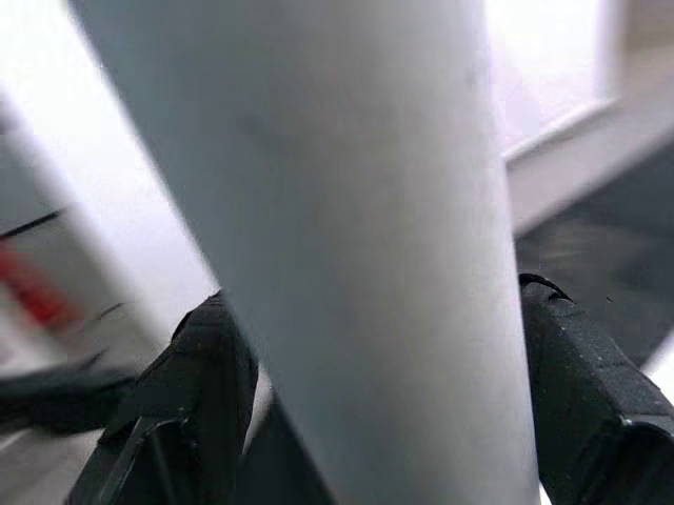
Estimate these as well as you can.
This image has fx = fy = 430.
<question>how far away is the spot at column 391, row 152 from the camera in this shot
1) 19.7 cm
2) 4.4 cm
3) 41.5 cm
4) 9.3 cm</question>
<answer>2)</answer>
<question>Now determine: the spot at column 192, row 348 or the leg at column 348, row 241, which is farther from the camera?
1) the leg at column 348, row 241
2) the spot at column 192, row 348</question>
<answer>2)</answer>
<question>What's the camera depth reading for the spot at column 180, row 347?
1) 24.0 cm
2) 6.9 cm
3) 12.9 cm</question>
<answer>2)</answer>
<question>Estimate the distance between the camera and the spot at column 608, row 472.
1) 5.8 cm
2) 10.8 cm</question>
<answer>1)</answer>
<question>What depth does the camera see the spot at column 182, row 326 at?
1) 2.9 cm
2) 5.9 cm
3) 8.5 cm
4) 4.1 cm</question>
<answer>3)</answer>
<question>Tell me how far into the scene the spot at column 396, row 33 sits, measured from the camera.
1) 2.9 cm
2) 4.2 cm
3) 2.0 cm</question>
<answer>2)</answer>
